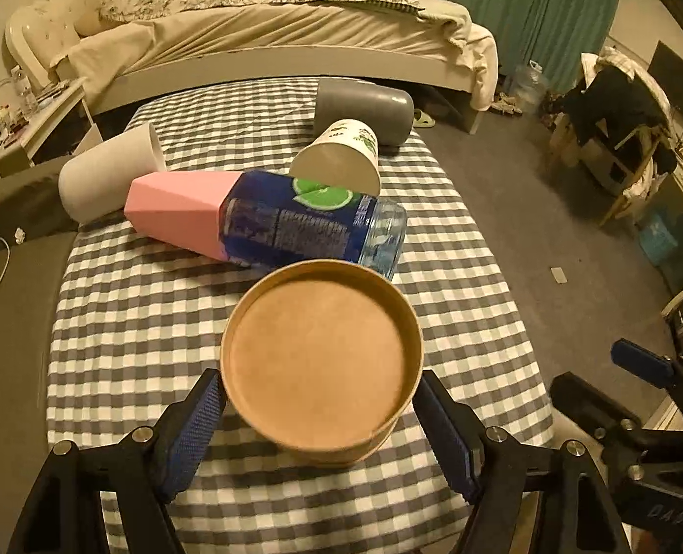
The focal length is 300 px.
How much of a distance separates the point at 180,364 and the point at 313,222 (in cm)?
12.4

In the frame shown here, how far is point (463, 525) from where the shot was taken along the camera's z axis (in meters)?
0.136

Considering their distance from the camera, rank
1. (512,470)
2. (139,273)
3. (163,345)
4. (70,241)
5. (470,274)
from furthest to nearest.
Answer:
(70,241) > (470,274) > (139,273) > (163,345) > (512,470)

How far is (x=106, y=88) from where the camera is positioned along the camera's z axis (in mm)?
744

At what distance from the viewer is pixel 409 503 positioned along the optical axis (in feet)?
0.472

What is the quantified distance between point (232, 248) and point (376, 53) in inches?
47.43

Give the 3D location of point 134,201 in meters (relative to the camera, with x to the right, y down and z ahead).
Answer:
(-0.152, -0.059, 0.183)

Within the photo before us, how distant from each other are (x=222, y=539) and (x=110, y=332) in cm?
16.3

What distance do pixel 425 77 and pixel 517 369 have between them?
1317 mm

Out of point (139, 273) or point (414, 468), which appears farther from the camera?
point (139, 273)

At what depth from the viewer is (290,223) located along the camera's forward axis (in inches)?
6.45

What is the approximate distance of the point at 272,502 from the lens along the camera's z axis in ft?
0.445

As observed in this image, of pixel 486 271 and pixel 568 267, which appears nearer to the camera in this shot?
pixel 486 271

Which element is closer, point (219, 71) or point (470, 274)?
point (470, 274)

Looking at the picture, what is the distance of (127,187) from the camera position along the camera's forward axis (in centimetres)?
20.3

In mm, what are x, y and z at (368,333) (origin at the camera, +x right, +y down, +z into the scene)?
(11, 22, 119)

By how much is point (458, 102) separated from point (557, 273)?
103.6 centimetres

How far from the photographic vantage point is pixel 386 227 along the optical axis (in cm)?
17.0

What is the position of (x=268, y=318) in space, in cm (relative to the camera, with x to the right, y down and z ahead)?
(-3.0, 1.7, 12.0)

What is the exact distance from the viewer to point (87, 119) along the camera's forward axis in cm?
74.5

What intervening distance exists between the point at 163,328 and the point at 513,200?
1.355 metres

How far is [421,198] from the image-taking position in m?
0.281

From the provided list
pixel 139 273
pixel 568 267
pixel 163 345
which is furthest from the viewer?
pixel 568 267
